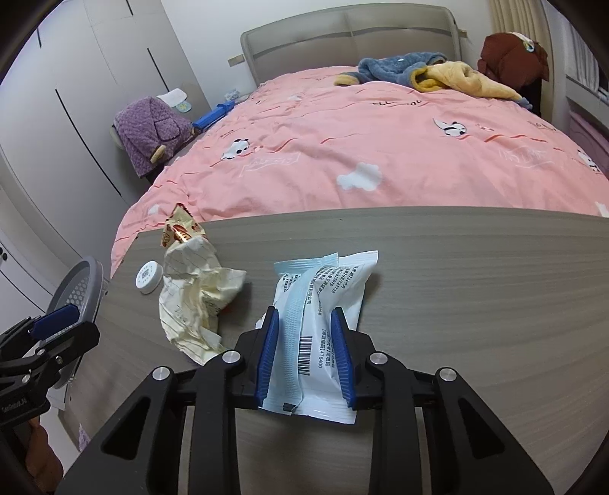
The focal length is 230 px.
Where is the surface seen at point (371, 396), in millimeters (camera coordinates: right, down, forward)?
(21, 45, 62)

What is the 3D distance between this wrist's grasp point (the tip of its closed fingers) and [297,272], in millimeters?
38

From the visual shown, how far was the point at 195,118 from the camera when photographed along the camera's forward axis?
4.871 feet

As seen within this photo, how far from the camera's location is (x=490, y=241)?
143mm

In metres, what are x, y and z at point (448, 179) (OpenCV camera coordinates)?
(0.209, -0.110, 0.282)

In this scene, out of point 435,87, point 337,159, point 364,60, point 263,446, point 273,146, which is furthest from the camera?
point 364,60

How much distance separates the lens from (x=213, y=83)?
182.3 centimetres

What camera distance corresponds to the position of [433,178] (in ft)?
0.958

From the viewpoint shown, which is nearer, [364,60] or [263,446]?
[263,446]

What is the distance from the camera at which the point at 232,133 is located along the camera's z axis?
70.9 centimetres

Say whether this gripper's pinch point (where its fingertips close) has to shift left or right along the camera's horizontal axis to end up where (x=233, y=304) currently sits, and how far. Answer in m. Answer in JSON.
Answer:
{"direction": "left", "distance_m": 0.058}

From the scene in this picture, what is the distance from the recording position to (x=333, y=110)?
1.874 feet

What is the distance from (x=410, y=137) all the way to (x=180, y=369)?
0.489 m

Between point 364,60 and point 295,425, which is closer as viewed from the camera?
point 295,425

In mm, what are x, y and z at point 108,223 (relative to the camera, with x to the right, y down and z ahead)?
(-1251, -204, 1088)

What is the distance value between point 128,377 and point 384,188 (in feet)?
1.258

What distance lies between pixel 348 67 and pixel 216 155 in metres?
1.307

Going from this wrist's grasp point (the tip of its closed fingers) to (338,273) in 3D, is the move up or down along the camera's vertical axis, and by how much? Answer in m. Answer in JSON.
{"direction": "up", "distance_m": 0.026}

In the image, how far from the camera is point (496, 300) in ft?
0.384

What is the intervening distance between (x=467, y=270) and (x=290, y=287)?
12.5cm

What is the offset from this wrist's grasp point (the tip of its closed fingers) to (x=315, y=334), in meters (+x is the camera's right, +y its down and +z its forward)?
(0.004, 0.003, -0.017)

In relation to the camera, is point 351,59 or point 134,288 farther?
point 351,59

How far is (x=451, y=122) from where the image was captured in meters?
0.399

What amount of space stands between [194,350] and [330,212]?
0.161 m

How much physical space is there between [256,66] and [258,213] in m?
1.978

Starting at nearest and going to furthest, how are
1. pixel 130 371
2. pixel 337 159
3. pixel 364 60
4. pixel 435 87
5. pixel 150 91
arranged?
pixel 130 371 < pixel 337 159 < pixel 435 87 < pixel 364 60 < pixel 150 91

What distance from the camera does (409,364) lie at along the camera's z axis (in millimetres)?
116
